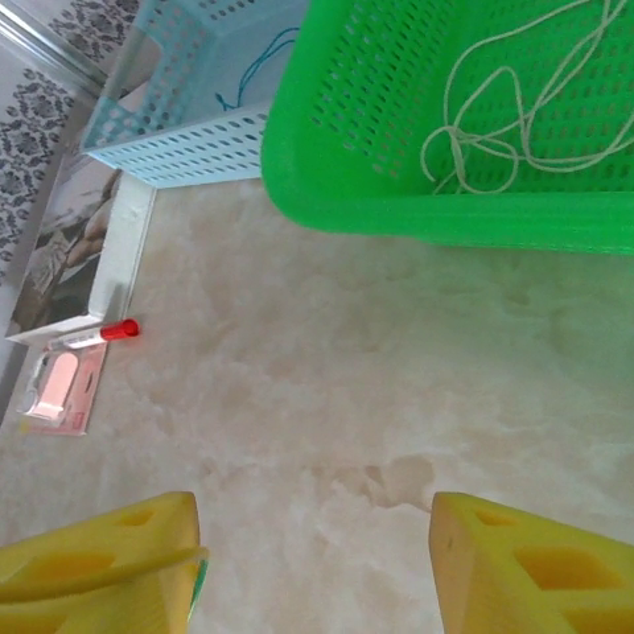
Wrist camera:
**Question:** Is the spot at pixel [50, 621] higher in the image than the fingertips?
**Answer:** no

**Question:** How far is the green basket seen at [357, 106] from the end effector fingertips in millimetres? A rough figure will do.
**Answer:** 249 mm

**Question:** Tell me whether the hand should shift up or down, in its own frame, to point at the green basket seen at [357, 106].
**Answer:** up

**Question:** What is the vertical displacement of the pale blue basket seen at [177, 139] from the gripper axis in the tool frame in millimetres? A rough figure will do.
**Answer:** up 27 mm

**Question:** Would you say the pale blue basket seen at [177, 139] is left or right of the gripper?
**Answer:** left

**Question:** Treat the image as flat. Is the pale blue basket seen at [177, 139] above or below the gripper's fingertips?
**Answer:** above

